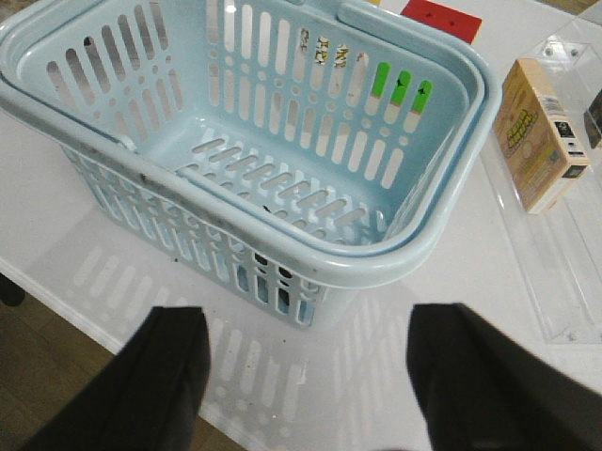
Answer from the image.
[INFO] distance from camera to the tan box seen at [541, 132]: 18 inches
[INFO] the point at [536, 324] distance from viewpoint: 17 inches
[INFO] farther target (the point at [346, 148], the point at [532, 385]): the point at [346, 148]
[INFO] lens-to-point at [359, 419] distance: 15 inches
